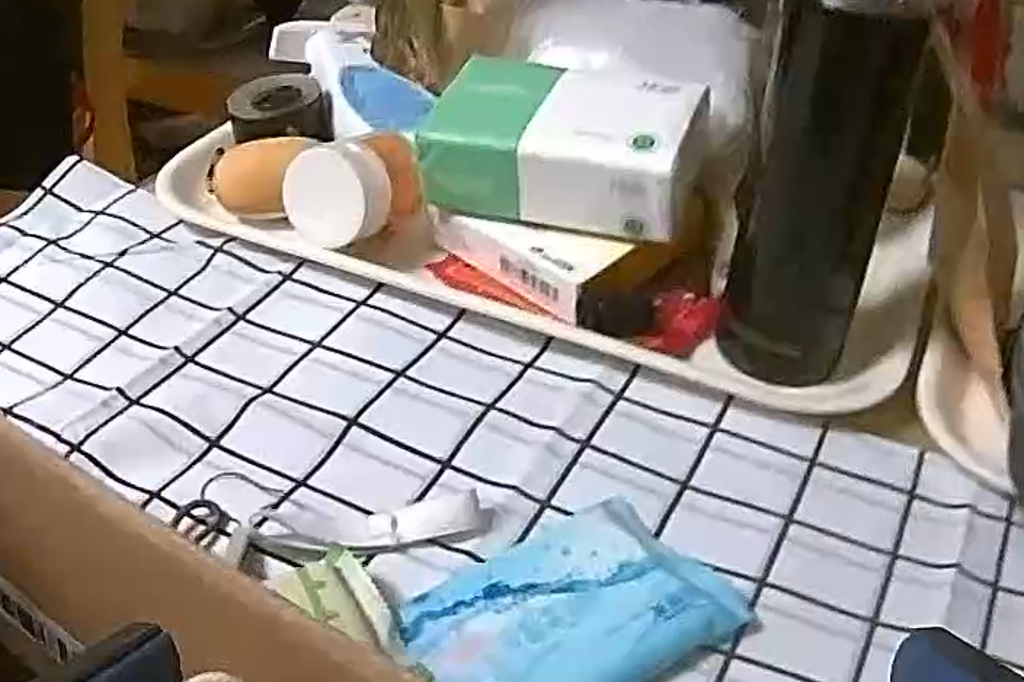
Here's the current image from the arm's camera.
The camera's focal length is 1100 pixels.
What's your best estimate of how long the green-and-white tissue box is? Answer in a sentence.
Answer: The real-world length of the green-and-white tissue box comes to approximately 13.8 centimetres.
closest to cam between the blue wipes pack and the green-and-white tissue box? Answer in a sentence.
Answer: Depth-wise, of the blue wipes pack and the green-and-white tissue box, the nearer is the blue wipes pack.
